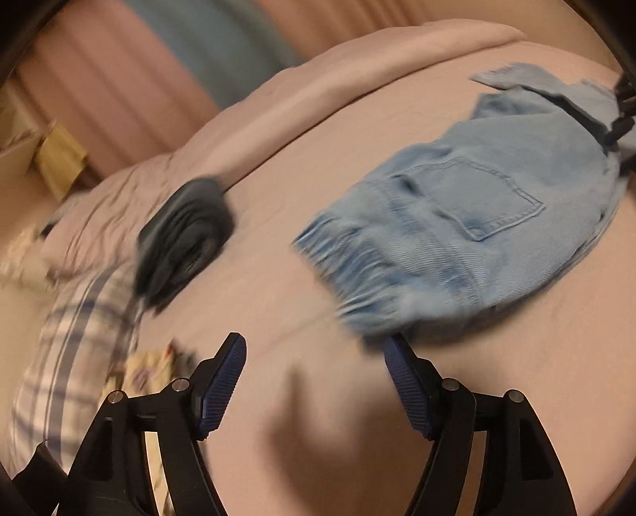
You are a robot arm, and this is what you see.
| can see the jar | No |
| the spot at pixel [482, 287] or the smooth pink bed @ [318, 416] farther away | The smooth pink bed @ [318, 416] |
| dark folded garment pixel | [186, 241] |
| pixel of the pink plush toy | Pink plush toy not visible |
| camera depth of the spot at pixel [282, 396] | 0.162 m |
